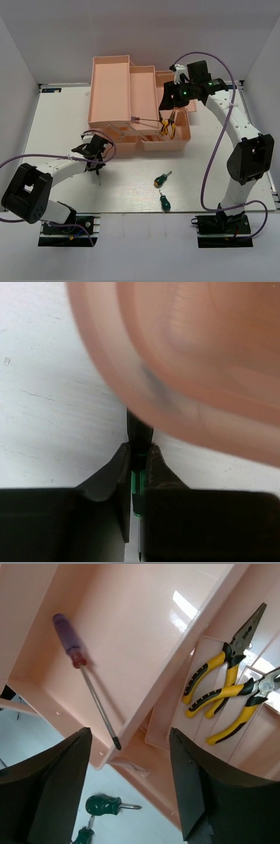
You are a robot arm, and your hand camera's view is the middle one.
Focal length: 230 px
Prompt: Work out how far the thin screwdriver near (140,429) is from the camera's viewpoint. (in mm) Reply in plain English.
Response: The camera sees the thin screwdriver near (140,429) at a depth of 138 mm.

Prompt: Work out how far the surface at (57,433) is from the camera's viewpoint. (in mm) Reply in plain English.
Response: The camera sees the surface at (57,433) at a depth of 151 mm.

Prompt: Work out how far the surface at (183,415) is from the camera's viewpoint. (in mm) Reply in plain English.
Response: The camera sees the surface at (183,415) at a depth of 143 mm.

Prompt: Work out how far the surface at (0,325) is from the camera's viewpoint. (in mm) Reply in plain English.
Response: The camera sees the surface at (0,325) at a depth of 133 mm.

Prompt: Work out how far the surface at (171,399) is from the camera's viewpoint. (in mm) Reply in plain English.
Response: The camera sees the surface at (171,399) at a depth of 142 mm.

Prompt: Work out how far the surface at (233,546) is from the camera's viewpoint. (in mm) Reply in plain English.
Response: The camera sees the surface at (233,546) at a depth of 28 mm.

